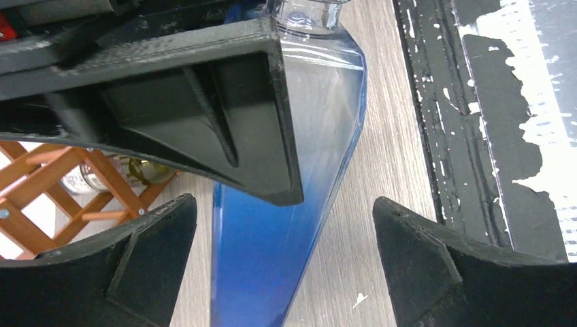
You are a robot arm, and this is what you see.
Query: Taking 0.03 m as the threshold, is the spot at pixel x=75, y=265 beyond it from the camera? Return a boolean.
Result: True
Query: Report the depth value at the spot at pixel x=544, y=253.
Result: 0.291 m.
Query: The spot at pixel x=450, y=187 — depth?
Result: 0.334 m.
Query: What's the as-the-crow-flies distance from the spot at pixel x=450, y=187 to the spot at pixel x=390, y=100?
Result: 0.126 m.
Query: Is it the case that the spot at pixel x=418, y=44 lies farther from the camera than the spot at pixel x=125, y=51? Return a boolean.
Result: True
